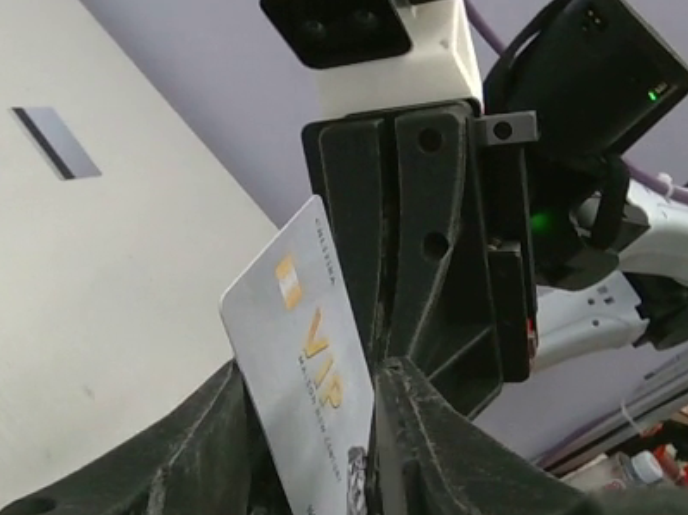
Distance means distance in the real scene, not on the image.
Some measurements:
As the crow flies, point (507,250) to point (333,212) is 6 centimeters.
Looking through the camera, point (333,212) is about 22 centimeters away.
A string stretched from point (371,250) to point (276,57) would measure 64 centimeters.
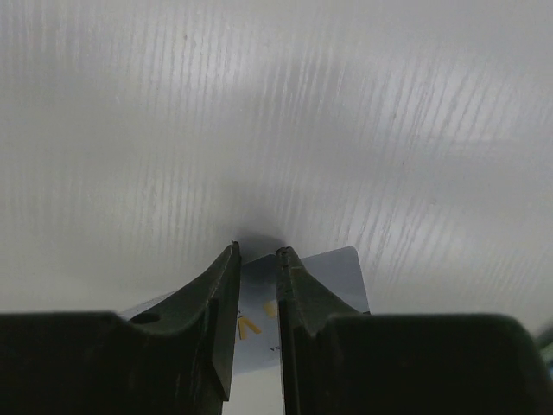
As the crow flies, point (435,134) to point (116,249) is 14 centimeters.
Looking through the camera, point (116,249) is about 15 centimeters away.
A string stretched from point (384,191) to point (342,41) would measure 6 centimeters.
